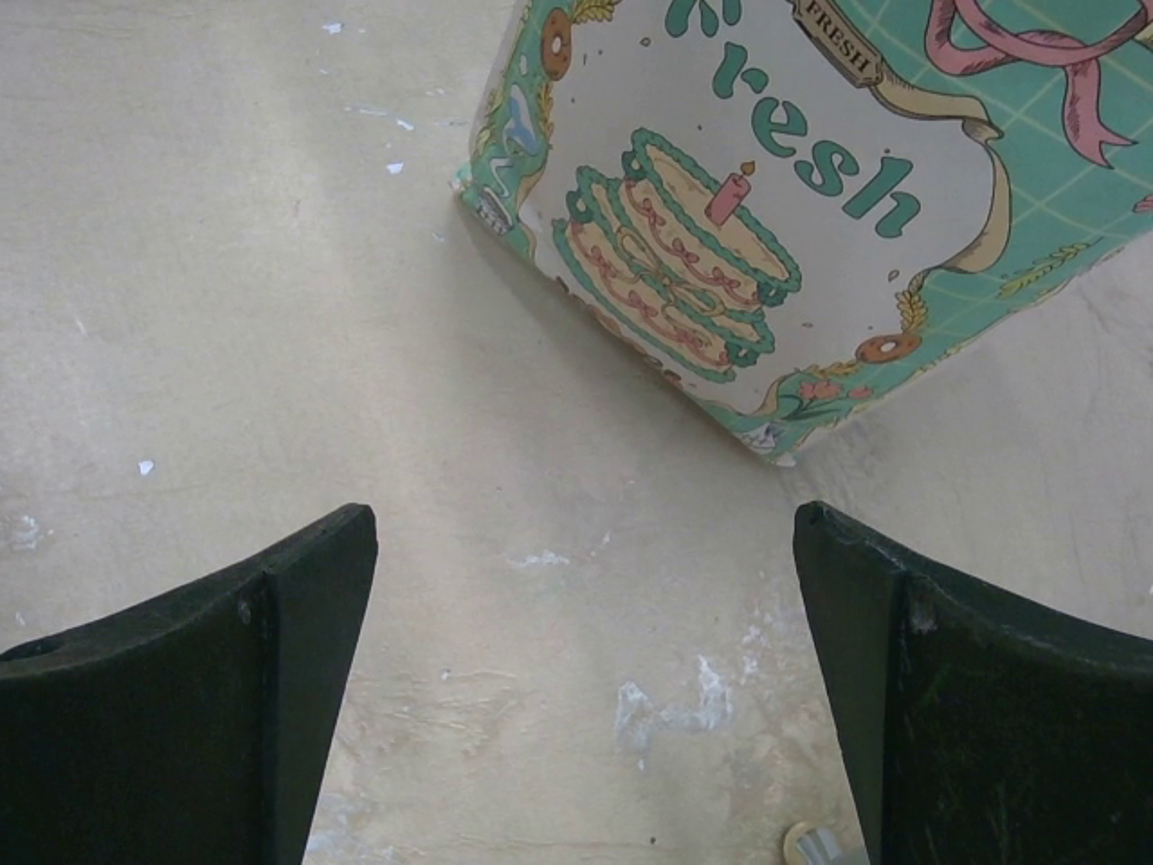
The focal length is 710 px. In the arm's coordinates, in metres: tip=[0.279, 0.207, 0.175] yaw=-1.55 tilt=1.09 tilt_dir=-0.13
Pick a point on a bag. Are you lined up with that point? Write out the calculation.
Bag: pixel (798, 197)
Spot straight below the gripper: (485, 543)
Error right in the image: about 0.061 m
Error up in the image: about 0.085 m
Image right, in the arm's axes = (cos(yaw), sin(yaw)) = (cos(-1.55), sin(-1.55)) = (0.021, -1.000)
Image up, in the arm's axes = (-sin(yaw), cos(yaw)) = (1.000, 0.021)
Move = error right * image right + error up * image up = 0.061 * (0.021, -1.000) + 0.085 * (1.000, 0.021) = (0.086, -0.059) m
Target = tip + move = (0.279, 0.207) + (0.086, -0.059) = (0.365, 0.148) m
Length of the move = sqrt(0.086^2 + (-0.059)^2) = 0.104 m
Lined up (within 0.02 m)? 0.104 >= 0.02, so no
